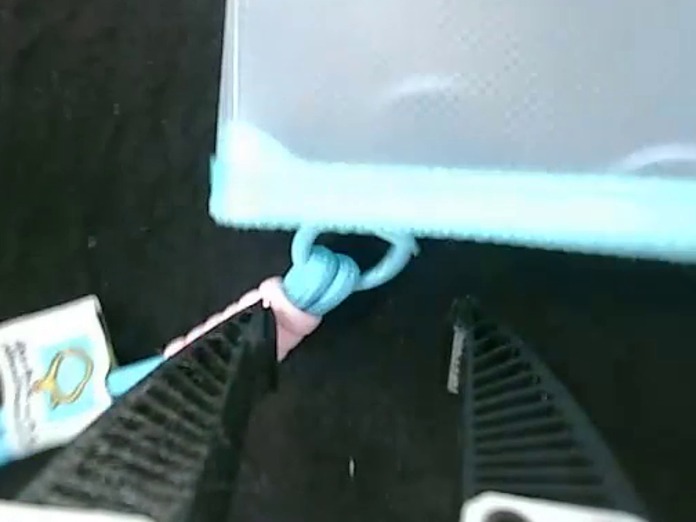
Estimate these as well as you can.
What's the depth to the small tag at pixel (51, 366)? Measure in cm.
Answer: About 14.8 centimetres.
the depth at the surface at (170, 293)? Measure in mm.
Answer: The surface at (170, 293) sits about 146 millimetres away.
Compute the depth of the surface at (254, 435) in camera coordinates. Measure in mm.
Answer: That's 147 millimetres.
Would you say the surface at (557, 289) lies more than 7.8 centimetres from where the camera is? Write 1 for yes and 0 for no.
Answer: 1
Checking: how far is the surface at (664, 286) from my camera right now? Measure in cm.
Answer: About 12.7 centimetres from the camera.
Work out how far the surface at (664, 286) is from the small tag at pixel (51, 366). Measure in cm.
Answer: Roughly 13.6 centimetres in a straight line.
